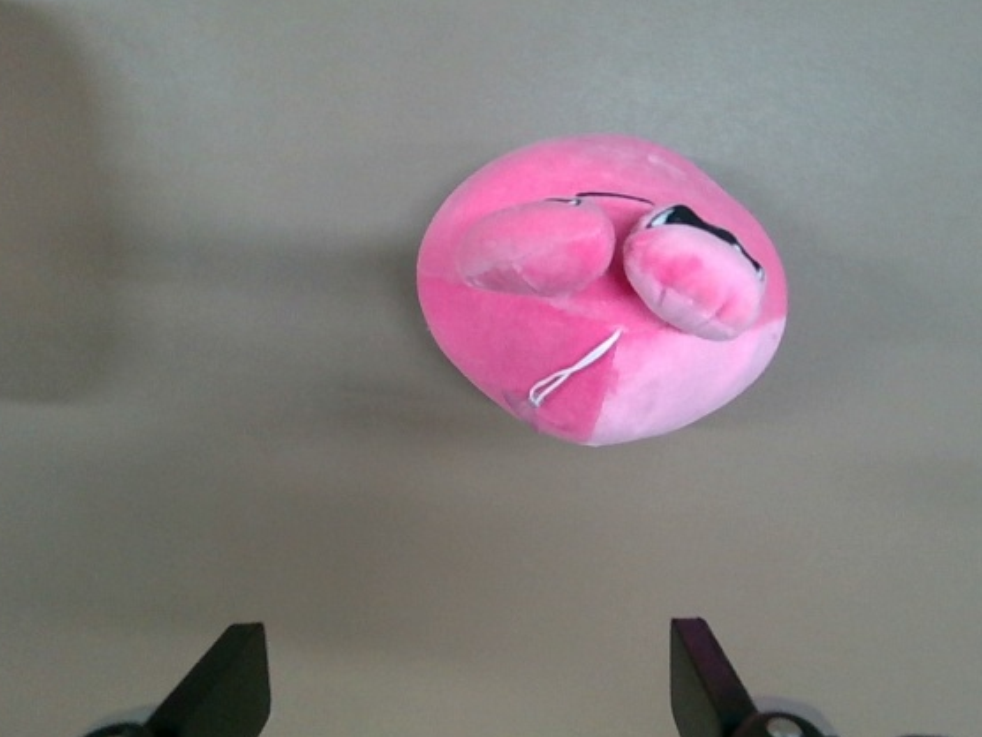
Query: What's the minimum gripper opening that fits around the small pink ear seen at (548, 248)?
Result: That'd be about 3.1 cm.
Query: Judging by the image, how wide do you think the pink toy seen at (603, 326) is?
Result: Something like 16.1 cm.
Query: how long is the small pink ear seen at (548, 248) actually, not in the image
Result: About 5.7 cm, I think.
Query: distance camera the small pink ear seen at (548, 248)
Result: Looks like 22.8 cm.
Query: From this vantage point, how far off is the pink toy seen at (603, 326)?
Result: About 27.5 cm.
